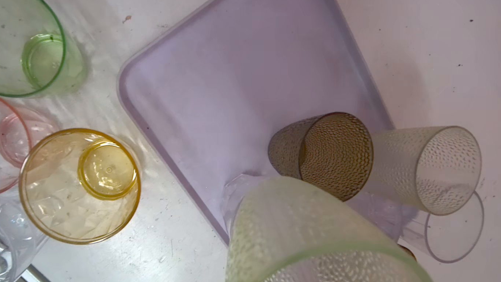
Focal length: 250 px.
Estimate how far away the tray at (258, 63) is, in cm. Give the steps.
Actual span ≈ 27.4 cm
Opposite edges: (165, 160), (348, 30)
Span in the image = √((348 − 165)² + (160 − 30)²) = 224 px
Distance = focal length × actual span ÷ span in the image = 250 × 27.4 ÷ 224 = 30.6 cm
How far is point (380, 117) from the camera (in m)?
0.335
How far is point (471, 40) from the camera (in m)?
0.361
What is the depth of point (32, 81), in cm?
23.9
